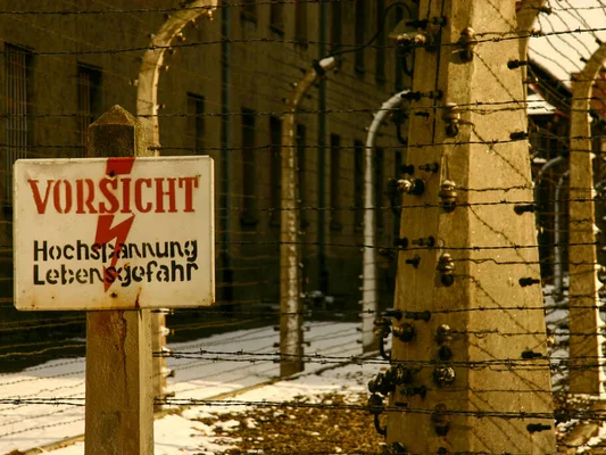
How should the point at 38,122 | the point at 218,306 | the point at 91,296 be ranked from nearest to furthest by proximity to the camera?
the point at 91,296, the point at 38,122, the point at 218,306

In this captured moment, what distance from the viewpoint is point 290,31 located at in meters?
29.1

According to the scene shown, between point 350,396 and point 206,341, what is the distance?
22.5 feet

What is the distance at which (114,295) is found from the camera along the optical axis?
4.56 m

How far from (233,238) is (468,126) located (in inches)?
687

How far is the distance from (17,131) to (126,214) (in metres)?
13.4

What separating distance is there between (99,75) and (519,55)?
13.1 metres

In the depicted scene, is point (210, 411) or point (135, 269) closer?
point (135, 269)

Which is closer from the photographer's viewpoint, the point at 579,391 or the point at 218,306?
the point at 579,391

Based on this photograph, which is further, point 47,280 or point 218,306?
point 218,306

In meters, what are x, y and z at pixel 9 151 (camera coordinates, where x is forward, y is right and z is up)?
(17.31, -3.61, 0.93)

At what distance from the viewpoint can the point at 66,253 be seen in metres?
4.60

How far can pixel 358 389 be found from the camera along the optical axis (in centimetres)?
1384

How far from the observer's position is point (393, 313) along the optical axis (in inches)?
294

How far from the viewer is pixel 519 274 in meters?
7.61

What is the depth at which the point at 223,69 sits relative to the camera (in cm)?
2439

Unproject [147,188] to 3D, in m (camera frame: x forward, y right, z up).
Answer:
(4.59, -0.51, 0.13)

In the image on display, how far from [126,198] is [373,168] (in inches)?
573

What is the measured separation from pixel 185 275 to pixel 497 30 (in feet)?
11.7

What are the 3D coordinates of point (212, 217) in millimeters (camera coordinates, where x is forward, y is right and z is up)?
(4578, -296, 31)

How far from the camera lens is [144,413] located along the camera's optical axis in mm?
4672

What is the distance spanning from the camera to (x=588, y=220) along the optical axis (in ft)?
42.4

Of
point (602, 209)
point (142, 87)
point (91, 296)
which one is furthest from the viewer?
point (602, 209)
